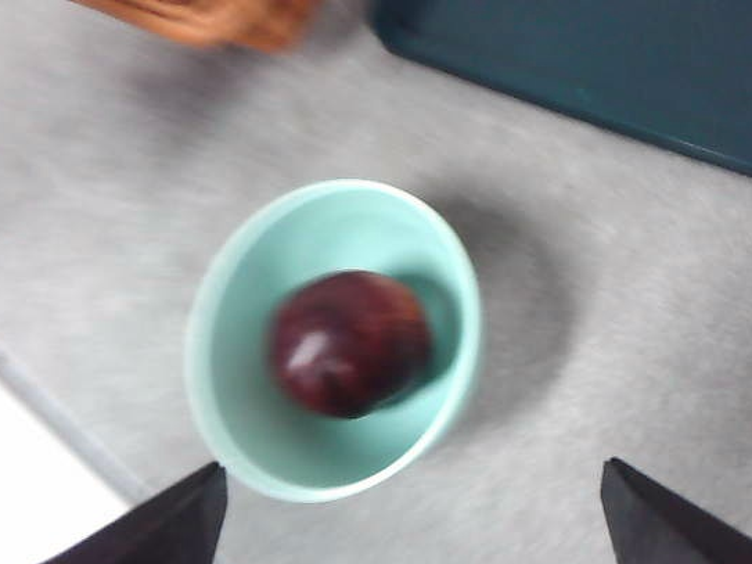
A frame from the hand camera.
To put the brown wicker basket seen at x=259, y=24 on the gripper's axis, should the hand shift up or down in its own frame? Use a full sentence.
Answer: To aim directly at the brown wicker basket seen at x=259, y=24, the end effector must shift, in its own frame, up.
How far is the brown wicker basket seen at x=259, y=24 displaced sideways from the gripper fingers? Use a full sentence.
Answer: The lateral offset of the brown wicker basket seen at x=259, y=24 from the gripper fingertips is 7.6 cm to the left.
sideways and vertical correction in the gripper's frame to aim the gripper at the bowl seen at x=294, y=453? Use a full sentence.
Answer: The sideways and vertical offset from the gripper's axis to the bowl seen at x=294, y=453 is 5.0 cm to the left and 6.7 cm down.
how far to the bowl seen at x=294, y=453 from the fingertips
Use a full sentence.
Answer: Distance from the claw tips to the bowl seen at x=294, y=453 is estimated at 14.3 cm.
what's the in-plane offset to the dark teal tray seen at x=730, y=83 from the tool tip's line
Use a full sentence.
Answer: The horizontal and vertical correction to target the dark teal tray seen at x=730, y=83 is 12.2 cm to the right and 7.3 cm up.
